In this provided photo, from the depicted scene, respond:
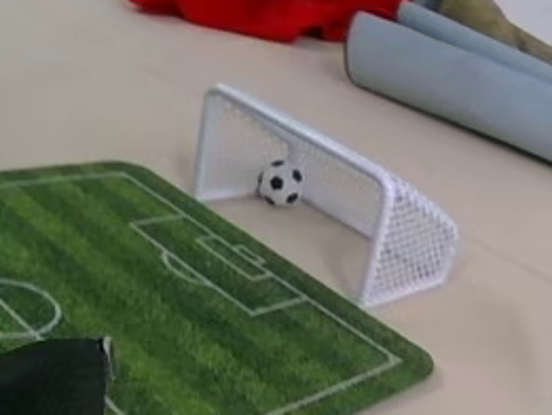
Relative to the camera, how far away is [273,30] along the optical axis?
751mm

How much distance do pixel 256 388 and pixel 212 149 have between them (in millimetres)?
153

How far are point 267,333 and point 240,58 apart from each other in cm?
41.2

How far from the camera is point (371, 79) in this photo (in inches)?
25.62

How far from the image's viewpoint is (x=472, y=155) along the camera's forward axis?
0.562m

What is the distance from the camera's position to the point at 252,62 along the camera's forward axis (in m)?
0.665

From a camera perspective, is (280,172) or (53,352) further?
(280,172)

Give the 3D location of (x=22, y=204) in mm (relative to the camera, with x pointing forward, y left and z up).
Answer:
(347, 100, 0)

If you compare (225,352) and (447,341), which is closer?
(225,352)

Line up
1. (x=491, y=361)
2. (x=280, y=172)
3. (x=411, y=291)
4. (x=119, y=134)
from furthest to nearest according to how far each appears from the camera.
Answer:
(x=119, y=134)
(x=280, y=172)
(x=411, y=291)
(x=491, y=361)

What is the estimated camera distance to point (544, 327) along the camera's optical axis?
34.3cm

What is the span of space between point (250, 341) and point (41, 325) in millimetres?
67

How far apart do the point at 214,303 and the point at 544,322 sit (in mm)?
143

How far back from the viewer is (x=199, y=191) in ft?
1.276

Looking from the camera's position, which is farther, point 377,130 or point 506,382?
point 377,130

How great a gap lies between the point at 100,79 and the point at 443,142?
0.739 ft

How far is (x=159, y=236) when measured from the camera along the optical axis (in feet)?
1.132

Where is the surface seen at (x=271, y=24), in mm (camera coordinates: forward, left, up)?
(756, 2, 157)

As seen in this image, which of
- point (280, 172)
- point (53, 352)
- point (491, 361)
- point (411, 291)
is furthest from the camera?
point (280, 172)

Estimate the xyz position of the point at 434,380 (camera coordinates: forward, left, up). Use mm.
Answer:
(284, -55, -60)

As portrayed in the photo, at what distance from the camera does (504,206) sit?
18.95 inches

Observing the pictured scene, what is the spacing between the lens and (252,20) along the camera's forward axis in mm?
758

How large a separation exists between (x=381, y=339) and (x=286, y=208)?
4.65 inches
